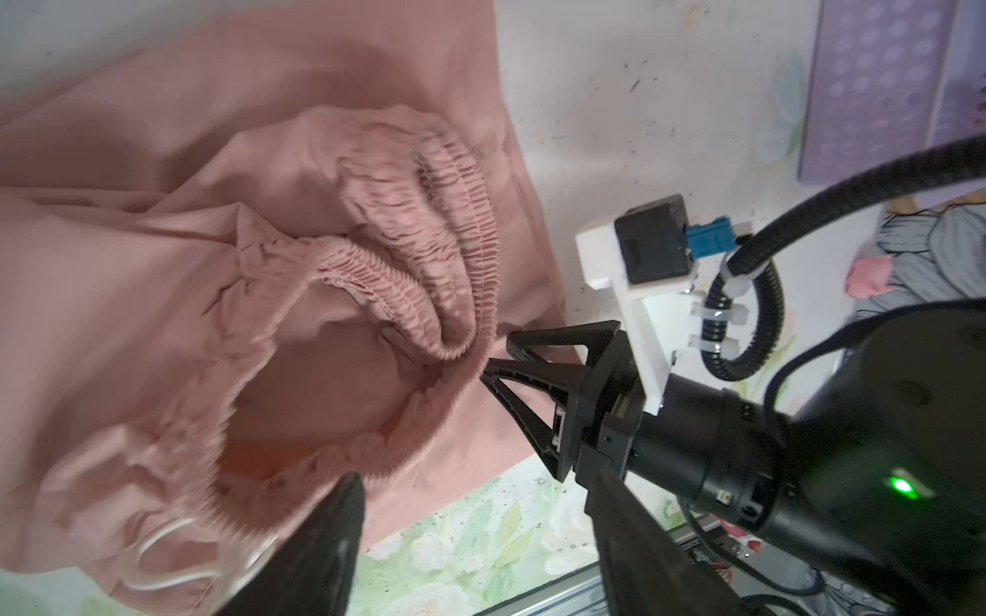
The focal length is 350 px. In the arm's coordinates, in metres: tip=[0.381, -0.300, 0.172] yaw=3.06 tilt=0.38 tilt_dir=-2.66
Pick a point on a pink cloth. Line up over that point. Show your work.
Pink cloth: at (186, 159)
Going straight down, the gripper lands at: (414, 344)
Error right in the image ~ -0.103 m
Error up in the image ~ 0.091 m
Image right, in the arm's axes = (cos(yaw), sin(yaw)) = (cos(3.06), sin(3.06)) = (-0.997, 0.082)
Image up, in the arm's axes = (-sin(yaw), cos(yaw)) = (-0.082, -0.997)
Move = error right * image right + error up * image up = -0.103 * (-0.997, 0.082) + 0.091 * (-0.082, -0.997) = (0.095, -0.099) m
Goal = tip + move = (0.381, -0.300) + (0.095, -0.099) = (0.476, -0.399) m
Distance to move = sqrt(0.095**2 + (-0.099)**2) = 0.137 m
Lined up to begin with (within 0.02 m)? 0.137 >= 0.02, so no
